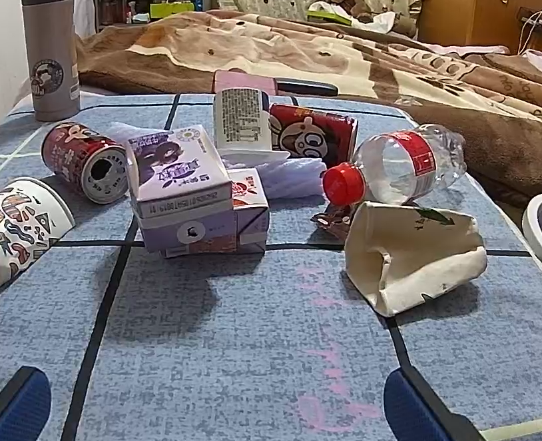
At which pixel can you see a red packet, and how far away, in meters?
(311,134), 0.362 meters

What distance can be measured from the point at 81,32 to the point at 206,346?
2.360 m

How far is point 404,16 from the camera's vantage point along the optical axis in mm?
2402

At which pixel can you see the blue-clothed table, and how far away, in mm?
[222,360], 189 mm

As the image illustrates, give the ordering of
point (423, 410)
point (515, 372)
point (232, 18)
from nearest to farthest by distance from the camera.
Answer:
point (423, 410)
point (515, 372)
point (232, 18)

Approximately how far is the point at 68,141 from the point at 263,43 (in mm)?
940

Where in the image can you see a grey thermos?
[48,44]

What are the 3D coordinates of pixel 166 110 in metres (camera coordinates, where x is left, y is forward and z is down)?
(0.129, 0.493, -0.141)

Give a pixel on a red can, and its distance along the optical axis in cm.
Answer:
[85,160], 27.4 cm

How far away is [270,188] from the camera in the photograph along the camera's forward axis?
1.023 feet

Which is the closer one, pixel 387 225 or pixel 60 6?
pixel 387 225

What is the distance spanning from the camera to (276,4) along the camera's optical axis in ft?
8.141

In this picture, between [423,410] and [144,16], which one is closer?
[423,410]

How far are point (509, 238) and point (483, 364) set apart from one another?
153 mm

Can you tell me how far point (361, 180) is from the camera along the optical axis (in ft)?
0.951

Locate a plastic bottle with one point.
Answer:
[401,164]

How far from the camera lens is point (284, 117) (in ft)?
1.206

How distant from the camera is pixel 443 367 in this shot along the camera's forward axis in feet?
0.639

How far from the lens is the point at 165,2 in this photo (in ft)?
7.197

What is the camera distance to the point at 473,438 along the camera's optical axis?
7.2cm

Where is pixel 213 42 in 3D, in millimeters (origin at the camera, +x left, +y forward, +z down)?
(143, 1034, -484)

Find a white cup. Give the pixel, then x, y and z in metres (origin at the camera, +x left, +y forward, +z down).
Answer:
[242,120], at (0.021, 0.312, -0.077)

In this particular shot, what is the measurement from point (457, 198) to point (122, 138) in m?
0.312
